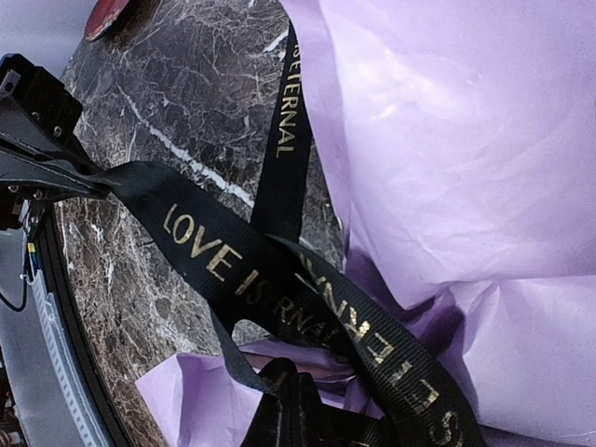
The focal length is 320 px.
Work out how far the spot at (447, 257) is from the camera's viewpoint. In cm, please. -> 5.4 centimetres
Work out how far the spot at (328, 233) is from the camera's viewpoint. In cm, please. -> 15.4 centimetres
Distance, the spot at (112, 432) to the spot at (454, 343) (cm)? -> 32.0 centimetres
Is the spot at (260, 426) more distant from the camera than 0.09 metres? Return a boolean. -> False
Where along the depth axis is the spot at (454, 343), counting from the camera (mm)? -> 77 millimetres
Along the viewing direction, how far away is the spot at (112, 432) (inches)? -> 9.2 inches
